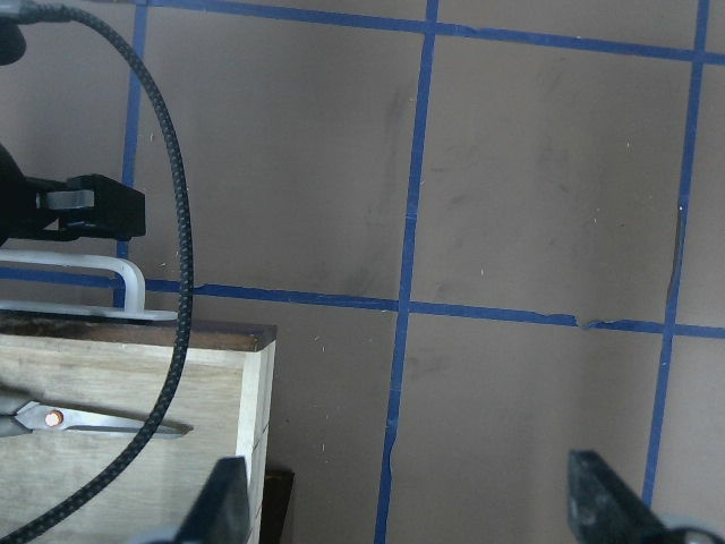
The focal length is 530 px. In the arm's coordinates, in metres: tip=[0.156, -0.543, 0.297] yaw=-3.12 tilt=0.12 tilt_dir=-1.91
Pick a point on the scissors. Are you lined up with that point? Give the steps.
Scissors: pixel (24, 416)
Going straight down, the gripper lands at: (368, 343)
Error right in the image ≈ -0.217 m
Error up in the image ≈ -0.023 m
Image right, in the arm's axes = (cos(yaw), sin(yaw)) = (cos(-3.12), sin(-3.12)) = (-1.000, -0.022)
Image up, in the arm's axes = (-sin(yaw), cos(yaw)) = (0.022, -1.000)
Move = error right × image right + error up × image up = -0.217 × (-1.000, -0.022) + (-0.023) × (0.022, -1.000) = (0.216, 0.028) m
New position = tip + move = (0.156, -0.543) + (0.216, 0.028) = (0.372, -0.515) m
Distance to move = √(0.216² + 0.028²) = 0.218 m
Lined up (within 0.02 m)? 0.218 ≥ 0.02, so no
